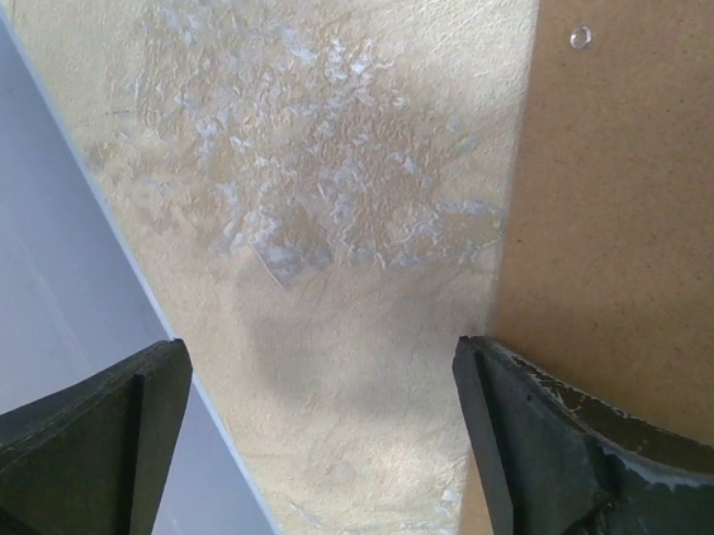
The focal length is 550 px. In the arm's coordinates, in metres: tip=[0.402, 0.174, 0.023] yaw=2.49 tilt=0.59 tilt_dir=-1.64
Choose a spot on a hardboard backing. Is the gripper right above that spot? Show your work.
Hardboard backing: at (693, 289)
Going straight down, the gripper lands at: (348, 326)
Gap right in the image: about 0.086 m
Gap up in the image: about 0.025 m
Image right, in the arm's axes = (cos(yaw), sin(yaw)) = (cos(2.49), sin(2.49)) = (-0.795, 0.606)
Image up, in the arm's axes = (-sin(yaw), cos(yaw)) = (-0.606, -0.795)
Move = gap right * image right + gap up * image up = 0.086 * (-0.795, 0.606) + 0.025 * (-0.606, -0.795) = (-0.084, 0.032) m
Target = tip + move = (0.402, 0.174) + (-0.084, 0.032) = (0.318, 0.206) m
Length of the move = sqrt((-0.084)^2 + 0.032^2) = 0.090 m
Lined up (within 0.02 m)? 0.090 >= 0.02, so no
